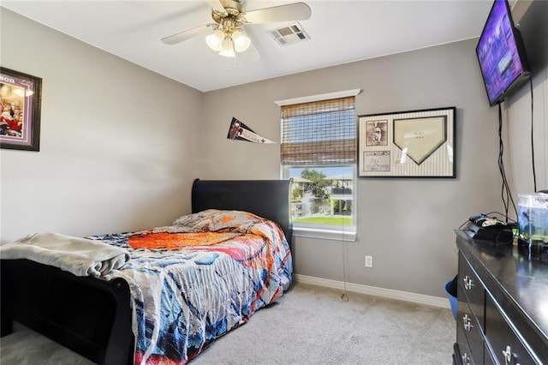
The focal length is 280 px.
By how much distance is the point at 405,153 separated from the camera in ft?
9.18

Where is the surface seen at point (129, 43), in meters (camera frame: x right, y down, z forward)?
(-1.42, -1.37, 2.73)

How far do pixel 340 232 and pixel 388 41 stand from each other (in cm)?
200

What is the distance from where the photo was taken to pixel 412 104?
2.79 m

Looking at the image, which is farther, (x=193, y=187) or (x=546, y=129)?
(x=193, y=187)

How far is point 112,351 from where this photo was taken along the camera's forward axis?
55.9 inches

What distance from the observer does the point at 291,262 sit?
3.21 meters

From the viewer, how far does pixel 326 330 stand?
2244mm

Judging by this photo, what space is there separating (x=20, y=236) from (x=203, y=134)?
2.43 m

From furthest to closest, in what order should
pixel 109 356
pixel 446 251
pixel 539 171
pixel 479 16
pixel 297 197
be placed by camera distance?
pixel 297 197, pixel 446 251, pixel 479 16, pixel 539 171, pixel 109 356

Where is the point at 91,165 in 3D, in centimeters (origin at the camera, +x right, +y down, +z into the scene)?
(-183, -17, 278)

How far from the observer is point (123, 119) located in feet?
10.1

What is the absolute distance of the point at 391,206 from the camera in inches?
113

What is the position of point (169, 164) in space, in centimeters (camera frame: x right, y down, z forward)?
(-137, -24, 365)

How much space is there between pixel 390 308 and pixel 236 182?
2227 mm

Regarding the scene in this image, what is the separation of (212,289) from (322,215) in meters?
1.72

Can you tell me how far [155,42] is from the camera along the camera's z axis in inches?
107

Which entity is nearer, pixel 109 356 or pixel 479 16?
pixel 109 356

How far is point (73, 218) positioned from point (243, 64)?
2359 mm

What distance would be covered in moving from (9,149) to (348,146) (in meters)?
3.09

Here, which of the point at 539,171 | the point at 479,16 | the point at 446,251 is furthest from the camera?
the point at 446,251

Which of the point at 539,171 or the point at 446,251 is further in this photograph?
the point at 446,251

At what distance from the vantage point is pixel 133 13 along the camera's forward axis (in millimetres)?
2248
